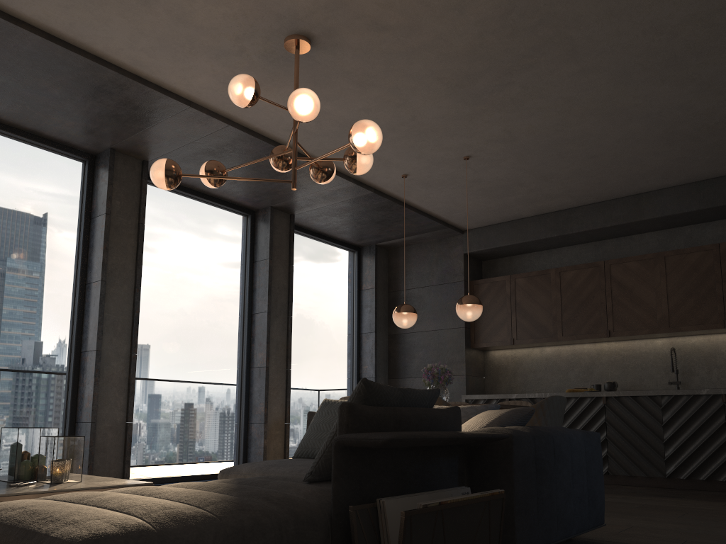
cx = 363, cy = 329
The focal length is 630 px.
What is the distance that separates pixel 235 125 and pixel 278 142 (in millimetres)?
478

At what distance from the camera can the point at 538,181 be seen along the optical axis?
6.37 m

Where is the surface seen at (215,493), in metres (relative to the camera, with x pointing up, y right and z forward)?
(-0.54, -0.49, 2.07)

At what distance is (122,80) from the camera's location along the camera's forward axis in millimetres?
4440

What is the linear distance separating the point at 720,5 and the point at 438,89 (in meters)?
1.82

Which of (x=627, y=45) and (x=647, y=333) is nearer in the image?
(x=627, y=45)

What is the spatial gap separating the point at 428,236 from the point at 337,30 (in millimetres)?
4326

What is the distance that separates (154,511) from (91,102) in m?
4.01

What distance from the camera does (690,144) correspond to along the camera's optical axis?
5.50m

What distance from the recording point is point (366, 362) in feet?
27.3

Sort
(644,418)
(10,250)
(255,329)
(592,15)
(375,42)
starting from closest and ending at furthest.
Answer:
1. (592,15)
2. (375,42)
3. (10,250)
4. (644,418)
5. (255,329)

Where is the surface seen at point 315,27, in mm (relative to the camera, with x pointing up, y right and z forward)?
(1886, -294, 3906)

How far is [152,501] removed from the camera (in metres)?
1.86

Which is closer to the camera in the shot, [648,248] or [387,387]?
[387,387]

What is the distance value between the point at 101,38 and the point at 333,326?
4.65 m

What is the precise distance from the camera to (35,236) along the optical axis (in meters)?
5.25

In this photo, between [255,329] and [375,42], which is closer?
[375,42]

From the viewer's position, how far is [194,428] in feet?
20.7

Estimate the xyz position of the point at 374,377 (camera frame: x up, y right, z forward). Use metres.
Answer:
(-0.64, 0.15, 8.20)

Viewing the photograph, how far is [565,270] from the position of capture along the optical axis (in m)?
7.23

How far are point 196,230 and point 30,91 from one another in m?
2.19

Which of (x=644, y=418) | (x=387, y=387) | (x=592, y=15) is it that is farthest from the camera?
(x=644, y=418)

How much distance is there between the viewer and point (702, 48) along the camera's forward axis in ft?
13.5
